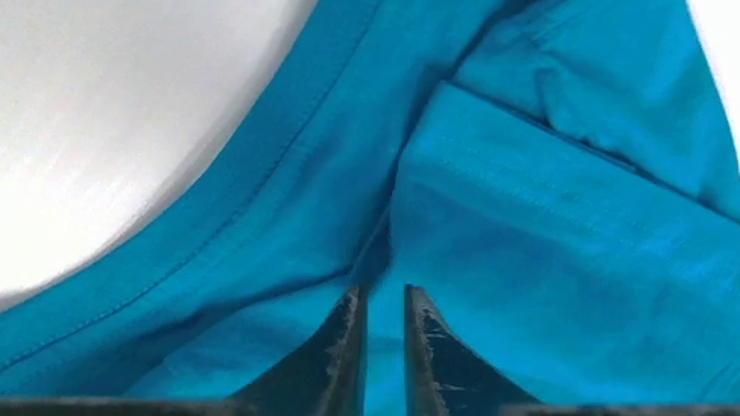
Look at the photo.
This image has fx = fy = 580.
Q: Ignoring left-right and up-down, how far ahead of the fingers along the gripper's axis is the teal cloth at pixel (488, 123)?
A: 58 mm
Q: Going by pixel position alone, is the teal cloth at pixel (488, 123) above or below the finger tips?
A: above
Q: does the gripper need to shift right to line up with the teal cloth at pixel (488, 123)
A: yes
